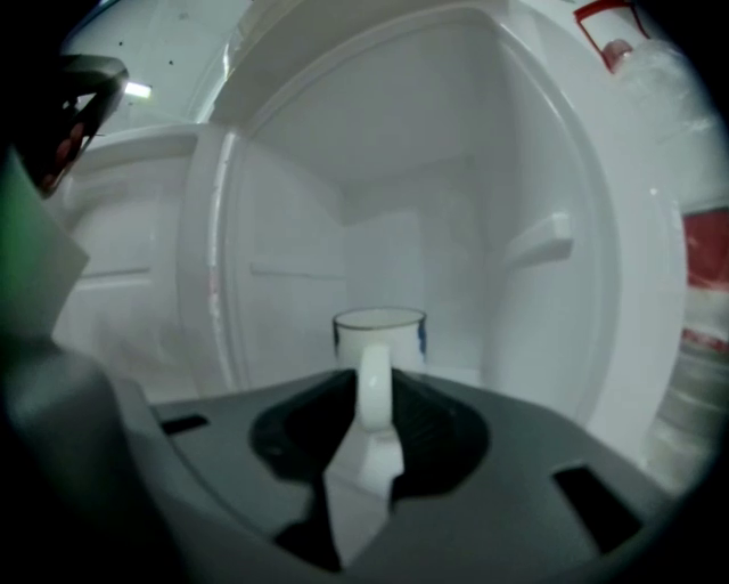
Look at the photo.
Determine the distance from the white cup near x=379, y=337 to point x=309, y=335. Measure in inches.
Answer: 5.7 inches
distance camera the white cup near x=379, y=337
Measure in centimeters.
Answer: 10.8 centimeters
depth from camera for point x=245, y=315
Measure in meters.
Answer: 0.150 meters
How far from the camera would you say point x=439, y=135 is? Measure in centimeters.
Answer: 14.9 centimeters
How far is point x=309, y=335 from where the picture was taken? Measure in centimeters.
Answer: 21.9 centimeters
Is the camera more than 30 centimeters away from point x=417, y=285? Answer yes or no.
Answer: no
